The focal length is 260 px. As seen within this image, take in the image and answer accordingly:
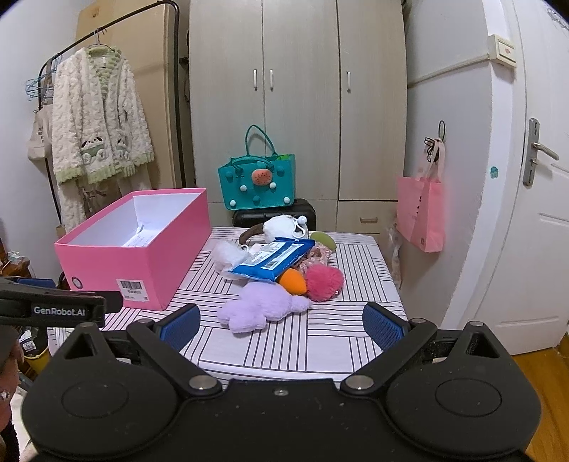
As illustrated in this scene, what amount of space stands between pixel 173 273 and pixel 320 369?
267 millimetres

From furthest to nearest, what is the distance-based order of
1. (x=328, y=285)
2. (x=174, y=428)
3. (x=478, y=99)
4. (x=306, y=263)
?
(x=478, y=99) → (x=306, y=263) → (x=328, y=285) → (x=174, y=428)

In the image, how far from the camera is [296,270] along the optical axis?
17.11 inches

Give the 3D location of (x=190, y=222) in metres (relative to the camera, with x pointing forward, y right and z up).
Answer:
(0.468, -0.166, 0.045)

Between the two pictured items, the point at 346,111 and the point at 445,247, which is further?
the point at 346,111

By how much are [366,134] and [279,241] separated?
0.947m

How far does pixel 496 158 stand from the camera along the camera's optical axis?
551mm

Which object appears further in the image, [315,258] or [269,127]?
[269,127]

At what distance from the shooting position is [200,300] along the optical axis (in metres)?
0.394

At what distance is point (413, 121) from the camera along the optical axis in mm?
1079

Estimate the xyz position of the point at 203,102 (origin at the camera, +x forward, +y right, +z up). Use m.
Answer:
(1.064, -0.355, 0.669)

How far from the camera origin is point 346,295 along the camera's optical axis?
0.402m

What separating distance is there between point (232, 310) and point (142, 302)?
15.0 centimetres

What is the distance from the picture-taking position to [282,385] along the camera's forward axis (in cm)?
5.7

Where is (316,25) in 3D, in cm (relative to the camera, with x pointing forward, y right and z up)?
(89.4, 16.7, 101.9)

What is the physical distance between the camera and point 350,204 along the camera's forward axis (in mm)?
1307

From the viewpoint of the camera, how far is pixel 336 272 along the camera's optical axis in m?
0.398

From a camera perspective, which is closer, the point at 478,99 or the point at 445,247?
the point at 478,99

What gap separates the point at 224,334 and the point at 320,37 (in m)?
1.251

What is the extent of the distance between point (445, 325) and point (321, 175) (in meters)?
0.870

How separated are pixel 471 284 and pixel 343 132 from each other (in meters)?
0.860

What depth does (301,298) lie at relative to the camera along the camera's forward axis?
14.22 inches

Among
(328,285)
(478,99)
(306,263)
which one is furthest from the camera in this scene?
(478,99)
